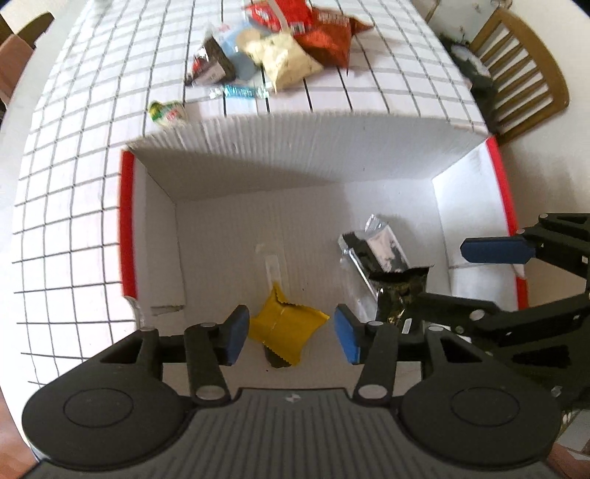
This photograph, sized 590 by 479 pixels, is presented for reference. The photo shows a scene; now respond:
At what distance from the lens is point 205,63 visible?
0.23 m

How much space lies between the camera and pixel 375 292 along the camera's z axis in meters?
0.23

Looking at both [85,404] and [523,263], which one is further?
[523,263]

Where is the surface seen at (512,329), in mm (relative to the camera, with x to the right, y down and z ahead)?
(93, 35, 85)

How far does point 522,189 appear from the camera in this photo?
0.74 metres

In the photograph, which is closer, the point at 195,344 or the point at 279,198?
the point at 195,344

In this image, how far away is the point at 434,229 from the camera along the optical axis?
0.877 feet

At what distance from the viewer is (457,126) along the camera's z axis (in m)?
0.17

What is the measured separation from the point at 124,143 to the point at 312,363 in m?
0.30

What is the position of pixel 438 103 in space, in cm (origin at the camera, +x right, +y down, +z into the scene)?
(20.0, -19.5, 30.2)

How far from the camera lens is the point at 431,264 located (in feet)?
0.86

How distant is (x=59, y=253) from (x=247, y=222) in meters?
0.22

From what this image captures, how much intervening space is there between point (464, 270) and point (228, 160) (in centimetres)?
23.9

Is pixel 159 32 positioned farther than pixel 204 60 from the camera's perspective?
Yes

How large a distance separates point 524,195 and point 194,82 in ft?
3.55

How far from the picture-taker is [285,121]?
16.0 cm

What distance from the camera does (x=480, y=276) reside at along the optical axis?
208mm
